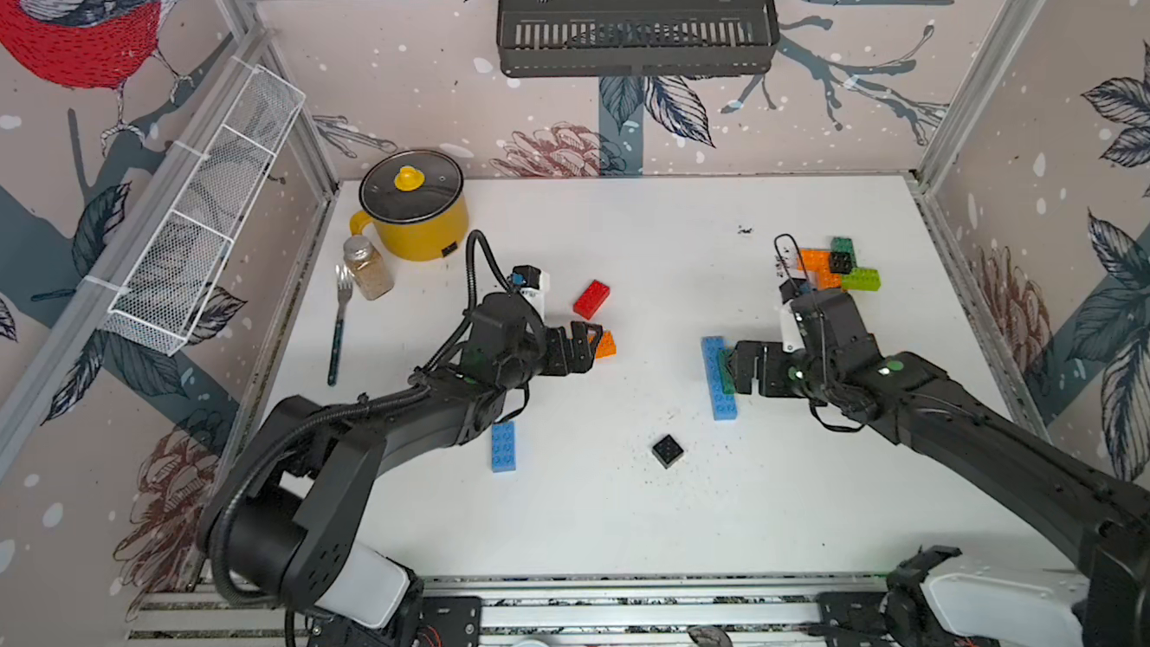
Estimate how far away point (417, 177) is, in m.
1.05
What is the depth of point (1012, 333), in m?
1.03
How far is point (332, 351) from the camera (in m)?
0.99
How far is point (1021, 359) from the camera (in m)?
1.00
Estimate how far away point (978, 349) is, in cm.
99.5
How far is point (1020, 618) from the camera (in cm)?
53.6
